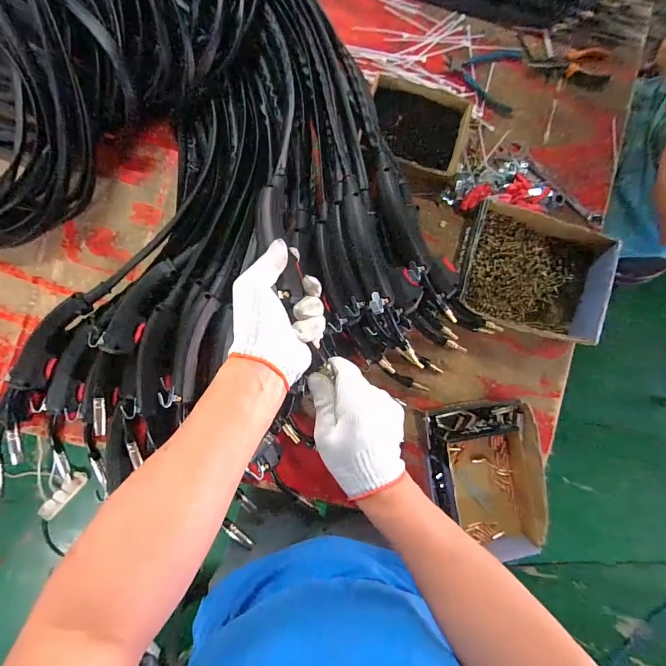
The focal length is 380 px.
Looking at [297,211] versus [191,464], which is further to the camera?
[297,211]

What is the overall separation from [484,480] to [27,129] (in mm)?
915

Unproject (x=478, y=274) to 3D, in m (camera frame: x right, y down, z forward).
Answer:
(0.252, -0.101, 0.658)

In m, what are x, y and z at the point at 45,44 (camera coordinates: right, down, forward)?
(-0.407, -0.407, 0.537)

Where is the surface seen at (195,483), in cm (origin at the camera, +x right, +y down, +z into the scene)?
(-11.4, 12.5, 31.5)

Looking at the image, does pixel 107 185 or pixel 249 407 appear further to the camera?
pixel 107 185

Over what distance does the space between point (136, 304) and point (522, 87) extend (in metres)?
0.776

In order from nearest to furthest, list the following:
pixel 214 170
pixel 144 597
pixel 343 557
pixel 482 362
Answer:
1. pixel 144 597
2. pixel 343 557
3. pixel 214 170
4. pixel 482 362

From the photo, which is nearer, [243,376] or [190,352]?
[243,376]

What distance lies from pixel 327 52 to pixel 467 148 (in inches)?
11.37

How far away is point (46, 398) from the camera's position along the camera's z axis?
58.4cm

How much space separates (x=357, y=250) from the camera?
531 mm

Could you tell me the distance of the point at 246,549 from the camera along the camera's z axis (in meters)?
0.627

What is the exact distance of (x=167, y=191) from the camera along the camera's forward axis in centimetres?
64.2

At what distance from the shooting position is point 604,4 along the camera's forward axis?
2.257 ft

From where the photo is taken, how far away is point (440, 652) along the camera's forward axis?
33.7 centimetres

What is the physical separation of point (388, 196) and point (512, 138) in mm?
324

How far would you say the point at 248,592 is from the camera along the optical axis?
466mm

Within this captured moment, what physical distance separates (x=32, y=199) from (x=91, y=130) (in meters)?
0.141

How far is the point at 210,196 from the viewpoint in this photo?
59.4cm

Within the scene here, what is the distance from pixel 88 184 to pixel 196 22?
296mm

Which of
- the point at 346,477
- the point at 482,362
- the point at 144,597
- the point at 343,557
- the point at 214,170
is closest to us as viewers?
the point at 144,597

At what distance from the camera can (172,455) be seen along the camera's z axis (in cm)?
31.9
